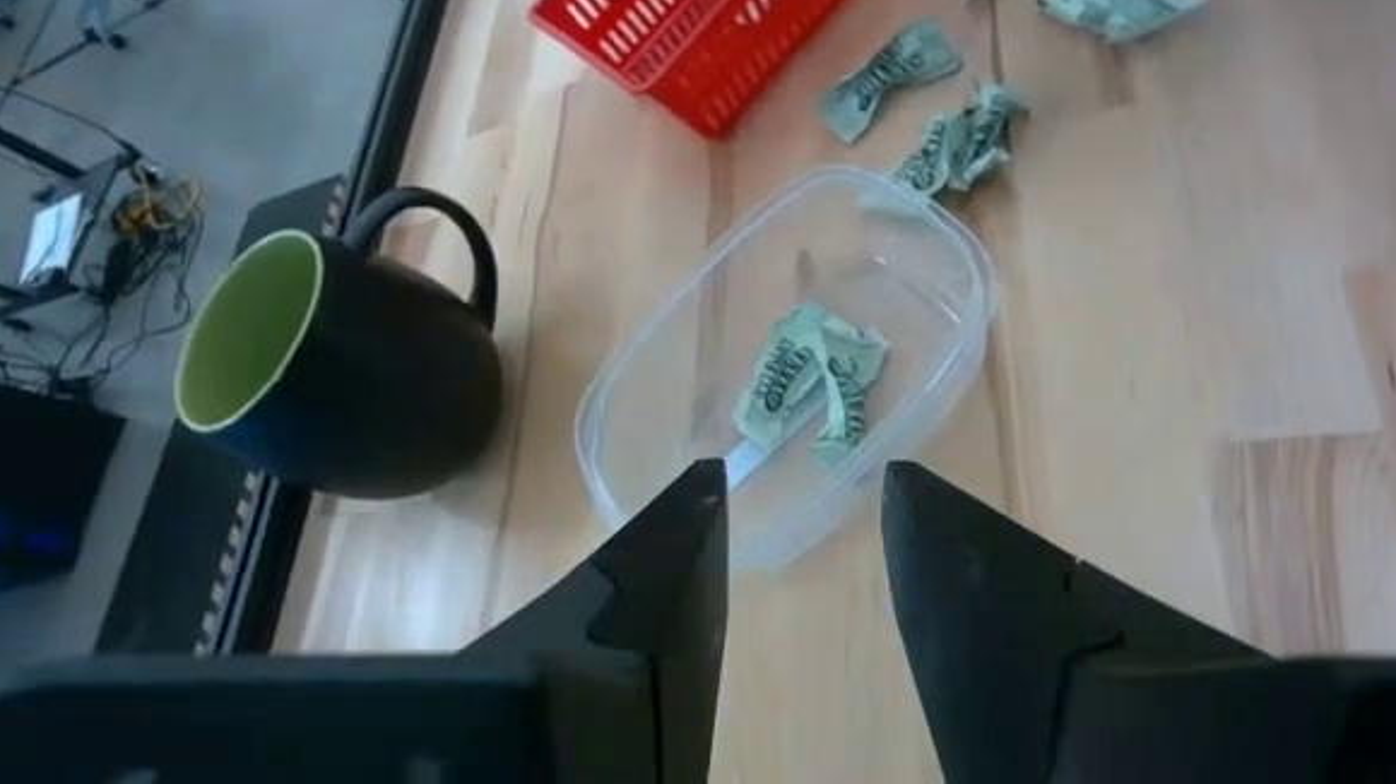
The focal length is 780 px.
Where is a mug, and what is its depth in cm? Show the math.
Position in the image: (335, 383)
Edges: (339, 241), (339, 494)
Size in pixels = 494 − 241 = 253 px
True size ≈ 10.0 cm
Distance from the camera = focal length × true size / size in pixels = 780 × 10.0 / 253 = 30.8 cm
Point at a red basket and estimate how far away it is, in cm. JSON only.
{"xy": [725, 27], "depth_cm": 32.7}
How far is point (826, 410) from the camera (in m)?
0.282
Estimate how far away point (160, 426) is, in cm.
212.9
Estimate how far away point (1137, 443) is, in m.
0.235
